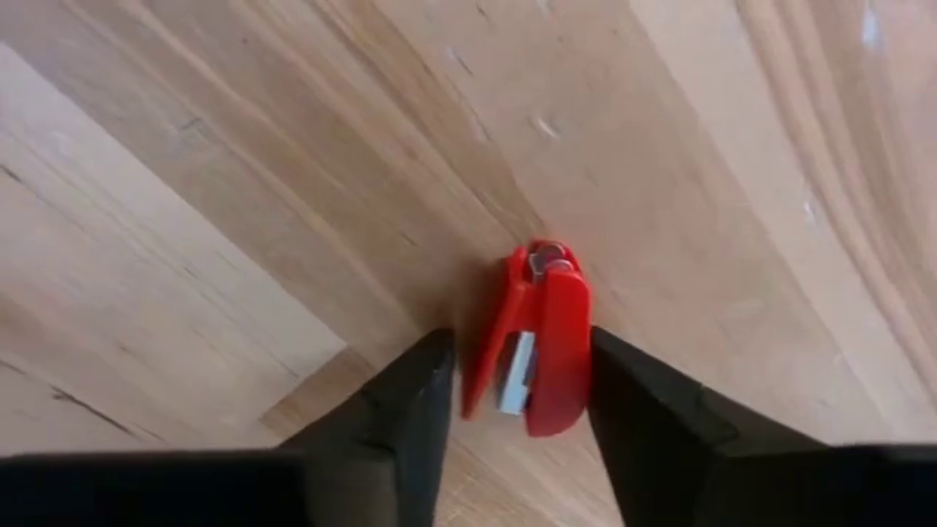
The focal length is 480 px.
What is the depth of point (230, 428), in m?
0.120
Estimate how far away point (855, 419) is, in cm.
12.7
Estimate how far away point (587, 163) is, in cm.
9.9
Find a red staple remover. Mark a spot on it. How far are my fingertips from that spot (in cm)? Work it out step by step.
Where the fingertips would meet: at (522, 345), depth ≈ 10.9 cm
Red staple remover: at (545, 306), depth ≈ 9.3 cm
Ahead = object depth - fingertip depth = 9.3 - 10.9 = -1.6 cm
Right of the fingertips ≈ 0.3 cm
Down from the fingertips ≈ -1.0 cm
Distance = √(ahead² + right² + down²) = √((-1.6)² + 0.3² + (-1.0)²) = 1.9 cm
